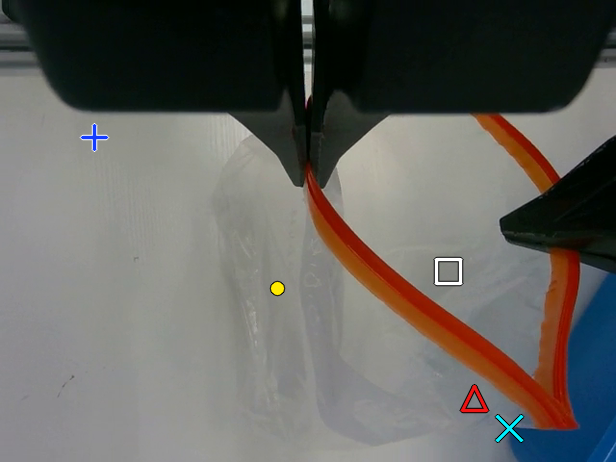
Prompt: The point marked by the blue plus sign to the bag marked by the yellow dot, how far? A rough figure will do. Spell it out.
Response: twenty-three centimetres

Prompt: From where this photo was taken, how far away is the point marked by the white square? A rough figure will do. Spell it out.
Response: forty centimetres

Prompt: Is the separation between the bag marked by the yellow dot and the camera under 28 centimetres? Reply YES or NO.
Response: NO

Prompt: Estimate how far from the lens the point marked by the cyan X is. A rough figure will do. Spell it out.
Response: forty centimetres

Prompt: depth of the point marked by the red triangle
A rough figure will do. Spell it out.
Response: thirty-nine centimetres

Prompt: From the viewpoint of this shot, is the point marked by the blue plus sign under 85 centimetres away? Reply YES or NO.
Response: YES

